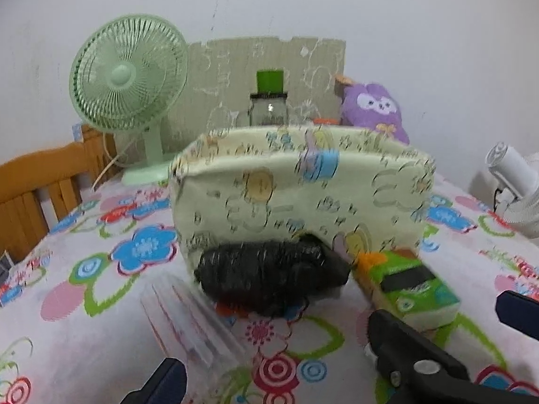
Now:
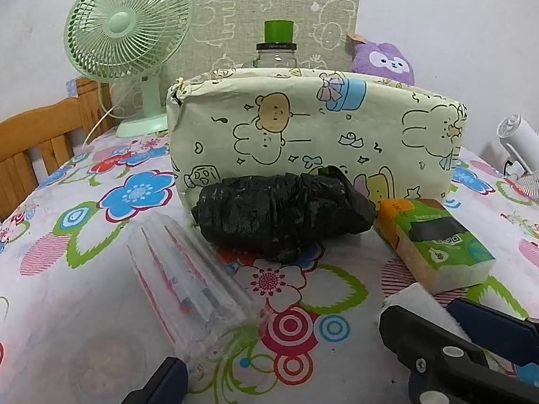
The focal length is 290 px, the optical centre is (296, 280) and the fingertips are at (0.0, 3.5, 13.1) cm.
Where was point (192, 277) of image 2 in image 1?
[196, 330]
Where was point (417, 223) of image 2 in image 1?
[388, 275]
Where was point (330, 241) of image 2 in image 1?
[313, 295]
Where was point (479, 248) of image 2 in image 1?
[446, 293]
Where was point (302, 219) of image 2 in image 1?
[286, 280]
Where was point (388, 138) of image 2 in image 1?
[360, 200]
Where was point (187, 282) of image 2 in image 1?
[192, 334]
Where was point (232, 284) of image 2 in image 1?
[229, 335]
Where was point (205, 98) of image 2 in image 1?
[200, 176]
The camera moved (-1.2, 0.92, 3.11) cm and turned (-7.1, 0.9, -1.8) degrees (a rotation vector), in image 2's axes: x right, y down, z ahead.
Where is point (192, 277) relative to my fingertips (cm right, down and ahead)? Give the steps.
Same point in image 1: (196, 330)
Lens distortion: too large to triangulate
Depth by eye: about 12.8 cm
Right of the camera: about -4.8 cm
Down from the camera: about -0.2 cm
Offset = (right, down, depth) - fingertips = (-4.8, -0.2, 12.8) - (0.0, 3.5, 13.1) = (-4.8, -3.7, -0.3) cm
Between the fingers? no
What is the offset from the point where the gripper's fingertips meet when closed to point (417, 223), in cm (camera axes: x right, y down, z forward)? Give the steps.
Same point in image 1: (388, 275)
Lens distortion: too large to triangulate
Depth by eye: about 16.5 cm
Right of the camera: about 7.4 cm
Down from the camera: about -3.5 cm
Offset = (right, down, depth) - fingertips = (7.4, -3.5, 16.5) - (0.0, 3.5, 13.1) = (7.4, -7.0, 3.4) cm
Between the fingers? no
